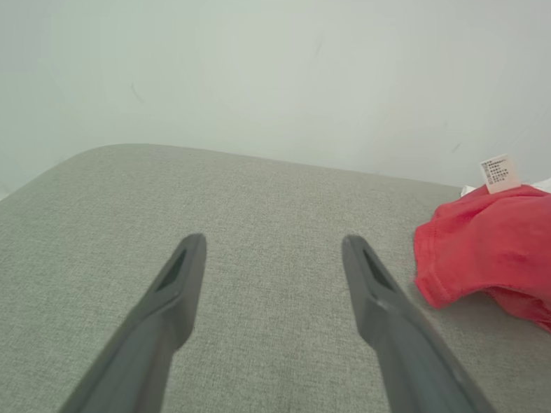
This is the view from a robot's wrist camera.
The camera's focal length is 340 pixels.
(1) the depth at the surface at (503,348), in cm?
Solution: About 22.0 centimeters.
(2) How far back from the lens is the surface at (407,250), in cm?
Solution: About 29.6 centimeters.
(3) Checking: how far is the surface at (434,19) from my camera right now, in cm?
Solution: About 52.7 centimeters.
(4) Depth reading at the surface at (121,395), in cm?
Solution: About 5.7 centimeters.
